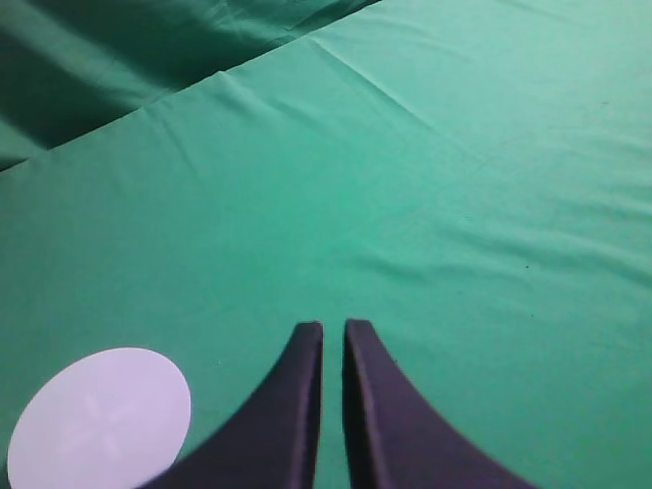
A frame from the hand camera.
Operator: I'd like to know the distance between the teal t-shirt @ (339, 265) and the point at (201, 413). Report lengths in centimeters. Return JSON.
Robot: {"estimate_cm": null}
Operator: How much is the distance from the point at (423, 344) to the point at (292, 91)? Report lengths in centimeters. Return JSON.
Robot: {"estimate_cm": 37}
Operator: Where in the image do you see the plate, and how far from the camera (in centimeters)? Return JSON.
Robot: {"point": [98, 420], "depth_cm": 34}
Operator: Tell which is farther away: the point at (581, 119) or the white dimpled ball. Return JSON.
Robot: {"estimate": null}
